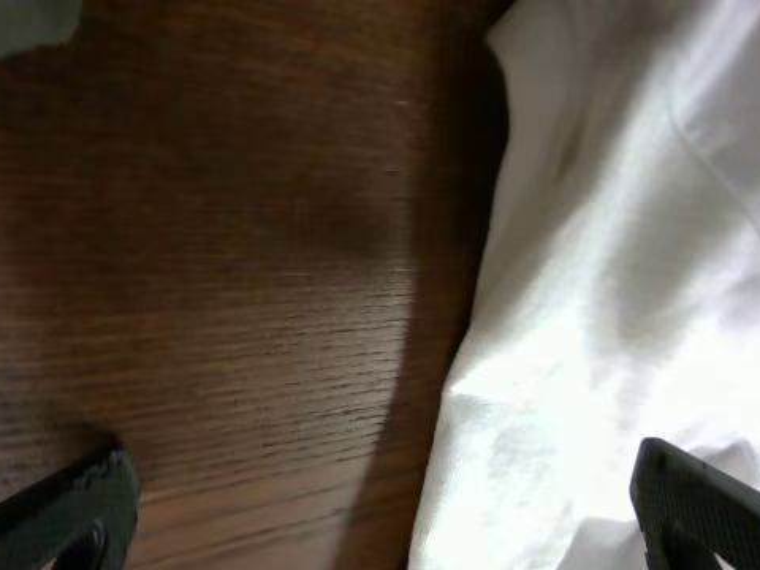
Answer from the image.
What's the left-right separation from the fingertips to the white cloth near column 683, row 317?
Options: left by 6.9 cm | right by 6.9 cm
right by 6.9 cm
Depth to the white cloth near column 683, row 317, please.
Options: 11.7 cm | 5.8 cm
11.7 cm
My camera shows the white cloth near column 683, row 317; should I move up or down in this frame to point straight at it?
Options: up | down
up
